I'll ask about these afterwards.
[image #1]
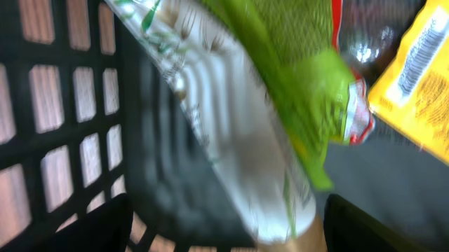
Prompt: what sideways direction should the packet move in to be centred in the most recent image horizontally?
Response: left

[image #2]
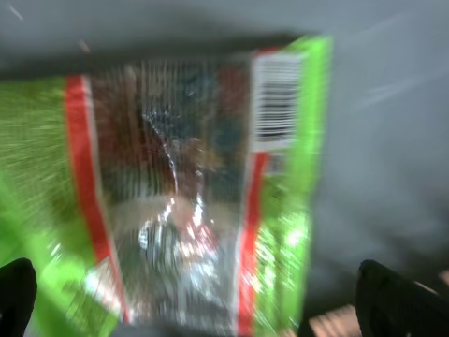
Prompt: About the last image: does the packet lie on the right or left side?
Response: left

